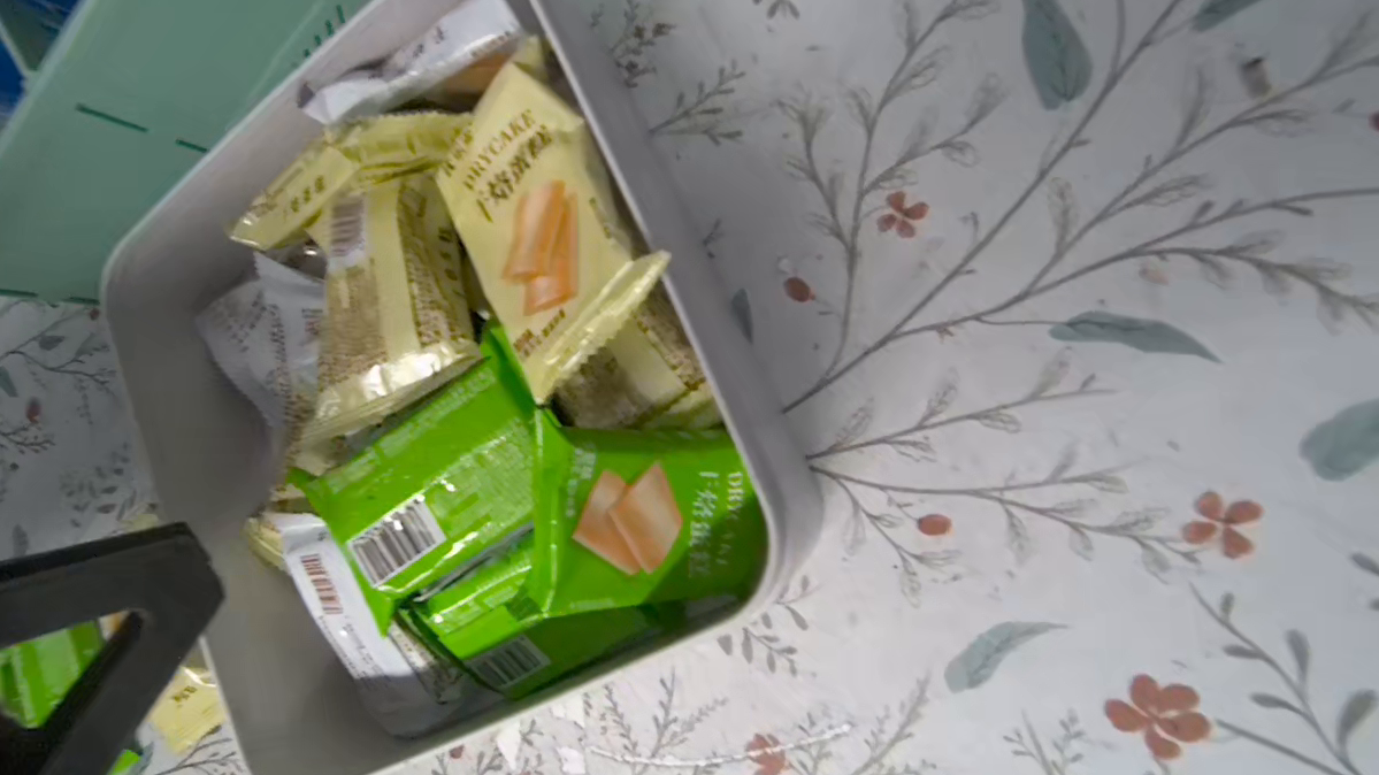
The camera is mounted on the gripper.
The true width of the pale yellow packet near (566, 277) is 4.4 cm.
For the box near (313, 742) versus the green cookie packet near (651, 530), the deeper object is the box.
Taking depth into account, the pale yellow packet near (566, 277) and the box near (313, 742) are 16.7 cm apart.
